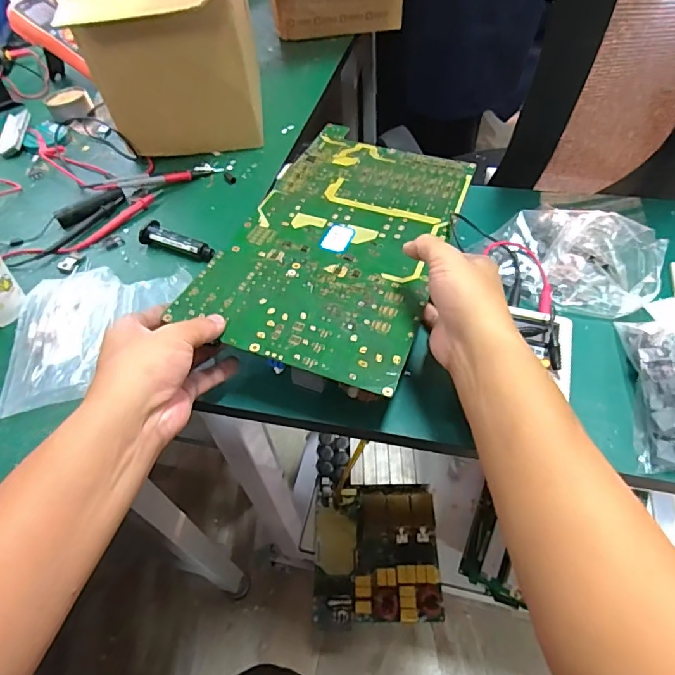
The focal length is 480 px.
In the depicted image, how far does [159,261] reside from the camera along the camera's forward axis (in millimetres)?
534

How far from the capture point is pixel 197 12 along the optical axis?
0.527 meters

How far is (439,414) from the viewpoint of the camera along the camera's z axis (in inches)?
15.54

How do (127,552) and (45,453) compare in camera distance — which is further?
(127,552)

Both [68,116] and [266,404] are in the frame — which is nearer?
[266,404]

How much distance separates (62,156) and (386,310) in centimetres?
55.8

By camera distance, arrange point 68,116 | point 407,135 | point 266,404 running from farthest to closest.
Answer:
point 407,135
point 68,116
point 266,404

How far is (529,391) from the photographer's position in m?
0.300

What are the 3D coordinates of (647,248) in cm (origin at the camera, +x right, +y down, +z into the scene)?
(29.2, -8.4, 45.4)

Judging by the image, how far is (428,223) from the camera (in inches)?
19.15

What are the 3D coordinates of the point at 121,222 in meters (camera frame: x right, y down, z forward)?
(-0.259, -0.138, 0.577)

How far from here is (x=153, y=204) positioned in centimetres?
59.6

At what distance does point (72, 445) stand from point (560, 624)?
28.5cm

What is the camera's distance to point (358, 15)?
0.873 m

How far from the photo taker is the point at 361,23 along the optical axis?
0.886 metres

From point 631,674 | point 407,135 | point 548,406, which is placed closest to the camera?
point 631,674

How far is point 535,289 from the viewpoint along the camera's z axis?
464mm

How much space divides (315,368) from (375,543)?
0.617 m

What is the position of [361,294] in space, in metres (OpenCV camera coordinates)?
(0.021, -0.037, 0.420)

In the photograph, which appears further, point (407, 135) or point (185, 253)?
point (407, 135)

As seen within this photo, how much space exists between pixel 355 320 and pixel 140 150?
1.486 feet

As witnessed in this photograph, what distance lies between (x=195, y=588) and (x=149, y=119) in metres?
0.912

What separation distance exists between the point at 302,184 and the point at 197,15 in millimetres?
220
